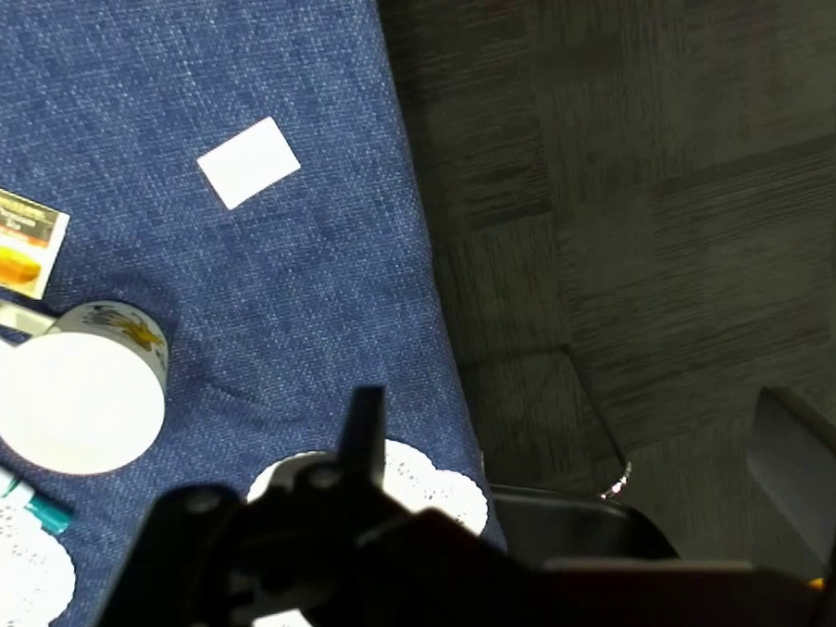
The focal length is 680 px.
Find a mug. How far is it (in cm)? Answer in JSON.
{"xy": [77, 382], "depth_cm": 41.0}
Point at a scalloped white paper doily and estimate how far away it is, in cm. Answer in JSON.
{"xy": [422, 487], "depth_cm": 59.7}
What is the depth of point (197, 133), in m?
0.45
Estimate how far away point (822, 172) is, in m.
1.47
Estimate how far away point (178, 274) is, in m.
0.48
